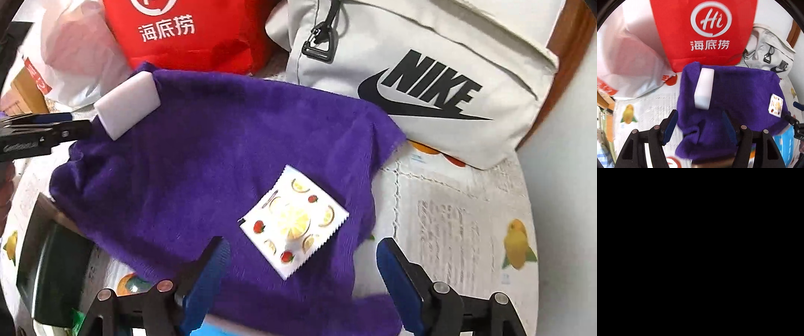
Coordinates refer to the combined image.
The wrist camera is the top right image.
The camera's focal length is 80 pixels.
Depth comparison of the spot at pixel (x=676, y=34) and the spot at pixel (x=763, y=87): the farther is the spot at pixel (x=763, y=87).
The z-distance from the camera to the white logo near (x=701, y=31) is fifteen centimetres.
Measured from the camera, the closer of the white sponge block near (x=704, y=89) and the purple towel near (x=741, y=91) is the white sponge block.
Judging by eye, the spot at pixel (x=750, y=96) is twenty centimetres from the camera.
Depth-wise, of the spot at pixel (x=632, y=82) and the spot at pixel (x=731, y=97), the nearer is the spot at pixel (x=632, y=82).
